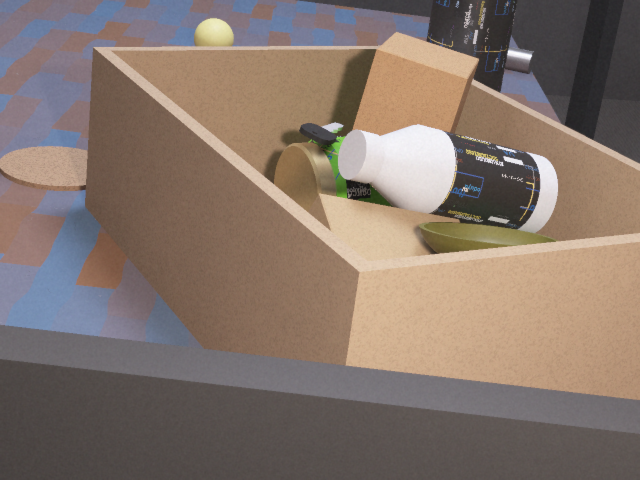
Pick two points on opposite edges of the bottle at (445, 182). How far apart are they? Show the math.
Real size ≈ 5.1 cm
Endpoints: (438, 215), (457, 134)
Size in pixels = sqrt((457 - 438)^2 + (215 - 134)^2) = 83 px
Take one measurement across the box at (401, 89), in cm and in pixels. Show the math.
Real size ≈ 6.5 cm
Endpoints: (368, 79), (462, 109)
Size in pixels = sqrt((462 - 368)^2 + (109 - 79)^2) = 99 px
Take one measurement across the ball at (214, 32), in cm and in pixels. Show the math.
Real size ≈ 4.0 cm
Endpoints: (195, 32), (232, 32)
Size in pixels = 232 - 195 = 37 px
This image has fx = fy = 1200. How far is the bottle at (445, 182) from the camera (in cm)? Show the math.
Depth = focal length * real size / size in pixels = 1200 * 5.1 / 83 = 73.7 cm
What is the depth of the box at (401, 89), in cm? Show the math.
Depth = focal length * real size / size in pixels = 1200 * 6.5 / 99 = 78.8 cm
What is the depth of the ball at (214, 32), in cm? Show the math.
Depth = focal length * real size / size in pixels = 1200 * 4.0 / 37 = 129.7 cm
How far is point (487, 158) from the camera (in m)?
0.74
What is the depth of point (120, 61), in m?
0.82
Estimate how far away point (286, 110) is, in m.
0.93
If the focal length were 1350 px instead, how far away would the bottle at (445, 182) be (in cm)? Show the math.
Depth = focal length * real size / size in pixels = 1350 * 5.1 / 83 = 83.0 cm
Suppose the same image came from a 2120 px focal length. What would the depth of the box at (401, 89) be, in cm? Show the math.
Depth = focal length * real size / size in pixels = 2120 * 6.5 / 99 = 139.2 cm
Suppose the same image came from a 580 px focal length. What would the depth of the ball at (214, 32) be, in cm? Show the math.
Depth = focal length * real size / size in pixels = 580 * 4.0 / 37 = 62.7 cm
